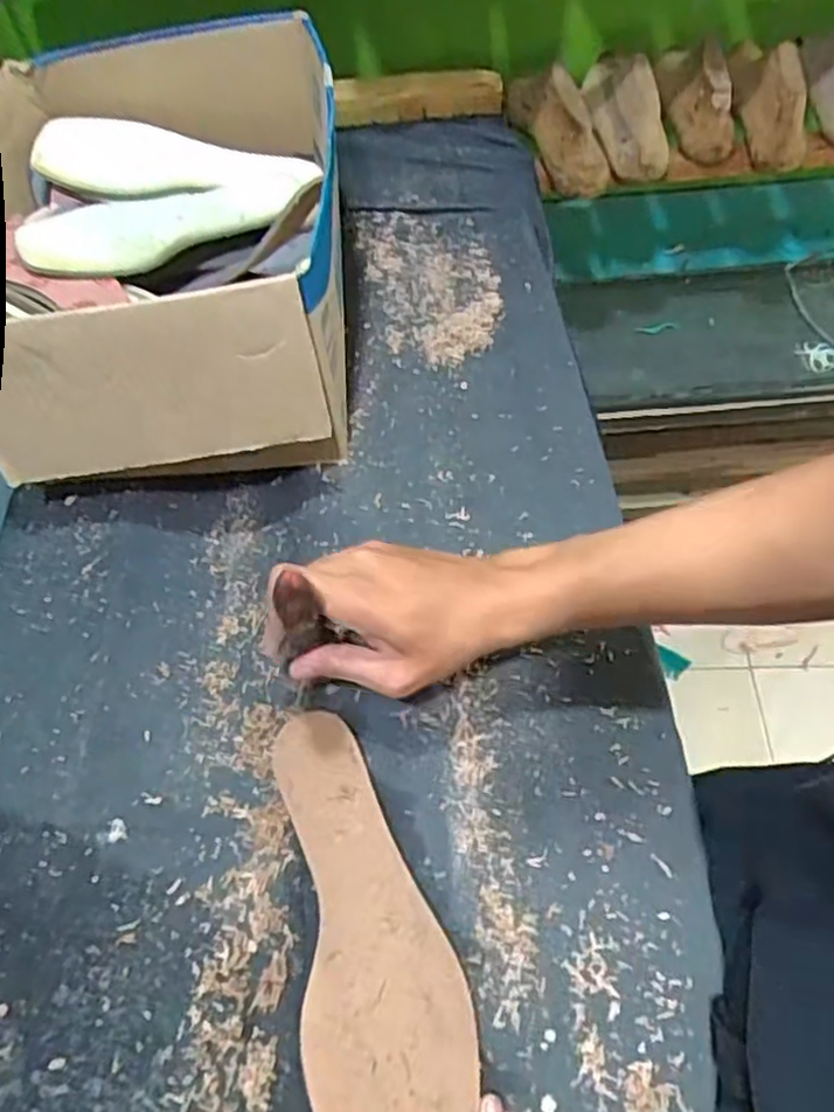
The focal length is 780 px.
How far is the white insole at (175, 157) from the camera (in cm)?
68.2
